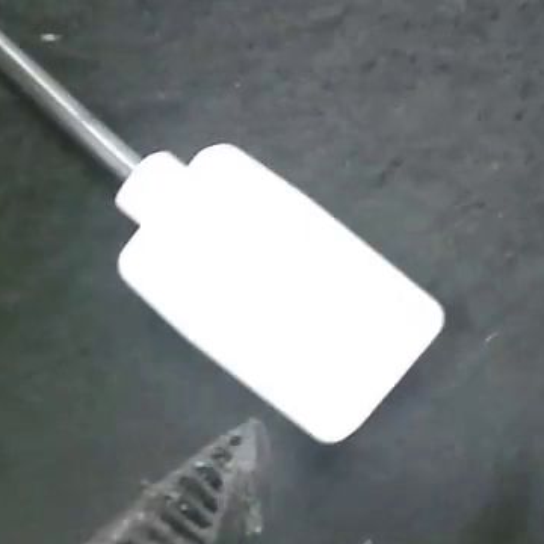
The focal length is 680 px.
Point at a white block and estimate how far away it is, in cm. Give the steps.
Location: (283, 286)
Opposite edges: (132, 174), (393, 385)
Apparent span = sqrt((393 - 132)^2 + (385 - 174)^2) = 336 px
True span: about 5.6 cm
Distance = focal length * true span / apparent span = 680 * 5.6 / 336 = 11.3 cm
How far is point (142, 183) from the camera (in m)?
0.114
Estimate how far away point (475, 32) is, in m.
0.125
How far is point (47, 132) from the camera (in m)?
0.123
